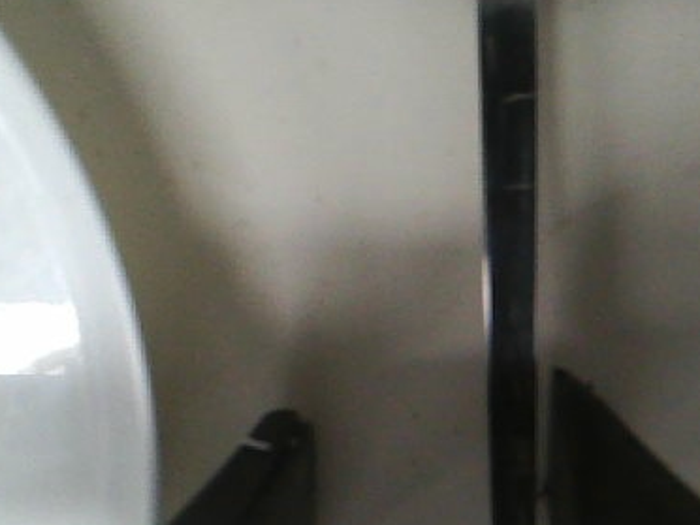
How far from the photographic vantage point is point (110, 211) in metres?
0.124

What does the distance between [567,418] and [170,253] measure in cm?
5.5

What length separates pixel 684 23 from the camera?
11.3 cm

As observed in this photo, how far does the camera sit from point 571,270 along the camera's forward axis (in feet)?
0.392

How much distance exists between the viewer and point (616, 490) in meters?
0.090

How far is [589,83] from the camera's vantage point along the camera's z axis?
0.377 feet

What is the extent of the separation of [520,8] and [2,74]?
2.47 inches

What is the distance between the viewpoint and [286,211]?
4.79 inches

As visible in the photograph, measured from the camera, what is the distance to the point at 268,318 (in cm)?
12.5

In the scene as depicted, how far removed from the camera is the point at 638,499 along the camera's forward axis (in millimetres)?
87

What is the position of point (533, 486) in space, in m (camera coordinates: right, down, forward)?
(0.025, 0.030, 0.124)

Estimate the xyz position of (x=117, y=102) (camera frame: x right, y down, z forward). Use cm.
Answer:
(-3.0, -2.0, 12.1)

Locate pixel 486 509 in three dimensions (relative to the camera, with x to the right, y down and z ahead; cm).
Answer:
(1.9, 3.3, 12.6)

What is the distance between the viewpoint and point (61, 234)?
4.54 inches

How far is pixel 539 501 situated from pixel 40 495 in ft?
0.212

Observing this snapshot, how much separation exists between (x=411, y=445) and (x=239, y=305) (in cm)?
3.0

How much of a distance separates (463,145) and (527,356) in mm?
29

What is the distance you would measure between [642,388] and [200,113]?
2.69 inches
